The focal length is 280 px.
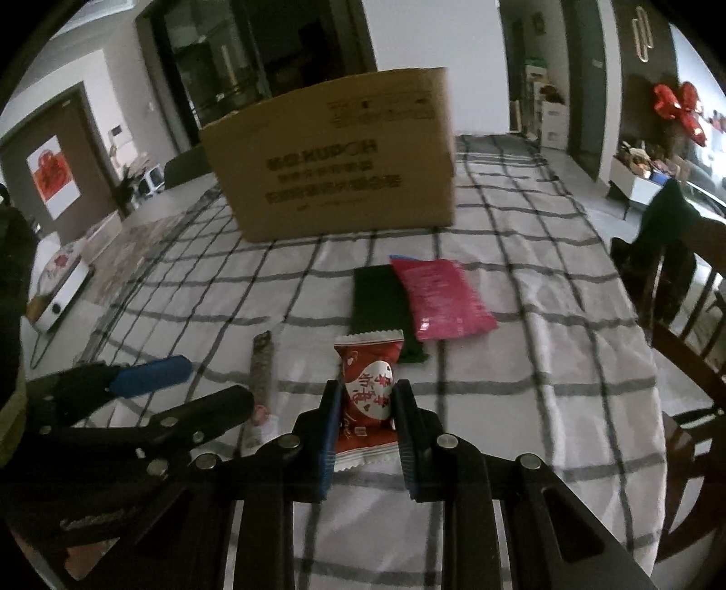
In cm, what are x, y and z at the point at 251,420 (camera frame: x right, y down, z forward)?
(-6.5, 6.0, 13.9)

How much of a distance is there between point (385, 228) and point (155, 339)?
26.3cm

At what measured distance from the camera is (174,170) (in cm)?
79.8

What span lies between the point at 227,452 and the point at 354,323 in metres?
0.122

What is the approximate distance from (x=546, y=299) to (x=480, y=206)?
142mm

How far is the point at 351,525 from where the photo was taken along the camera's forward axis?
4.29 inches

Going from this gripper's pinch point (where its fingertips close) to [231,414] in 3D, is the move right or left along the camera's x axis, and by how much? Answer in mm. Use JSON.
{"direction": "left", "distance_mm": 59}

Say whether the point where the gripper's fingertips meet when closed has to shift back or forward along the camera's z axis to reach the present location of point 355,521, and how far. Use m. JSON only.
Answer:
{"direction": "back", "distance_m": 0.019}

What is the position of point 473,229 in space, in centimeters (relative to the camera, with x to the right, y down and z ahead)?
(10.0, -7.9, 24.3)

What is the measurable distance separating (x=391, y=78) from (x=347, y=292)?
17.0cm

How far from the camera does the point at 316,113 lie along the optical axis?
0.581 feet

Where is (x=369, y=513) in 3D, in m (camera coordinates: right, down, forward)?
(0.001, 0.098, 0.112)

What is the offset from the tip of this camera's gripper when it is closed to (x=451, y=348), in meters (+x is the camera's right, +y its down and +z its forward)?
(0.051, -0.014, 0.038)

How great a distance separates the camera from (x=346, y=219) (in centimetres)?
25.9

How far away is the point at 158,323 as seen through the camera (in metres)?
0.245

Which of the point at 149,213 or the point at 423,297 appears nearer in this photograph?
the point at 423,297

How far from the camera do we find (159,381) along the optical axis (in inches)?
5.21

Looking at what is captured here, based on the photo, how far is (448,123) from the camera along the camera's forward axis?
172mm

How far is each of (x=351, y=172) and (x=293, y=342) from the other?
0.485ft

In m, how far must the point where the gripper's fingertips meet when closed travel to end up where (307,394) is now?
0.053

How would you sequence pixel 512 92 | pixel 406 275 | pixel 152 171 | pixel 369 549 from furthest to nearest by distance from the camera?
1. pixel 512 92
2. pixel 152 171
3. pixel 406 275
4. pixel 369 549

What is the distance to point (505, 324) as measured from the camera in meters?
0.168

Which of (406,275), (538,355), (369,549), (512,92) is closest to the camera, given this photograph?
(369,549)

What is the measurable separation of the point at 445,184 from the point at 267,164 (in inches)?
6.25

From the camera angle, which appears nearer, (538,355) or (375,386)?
(375,386)

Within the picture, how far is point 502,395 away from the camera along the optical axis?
13.8 centimetres
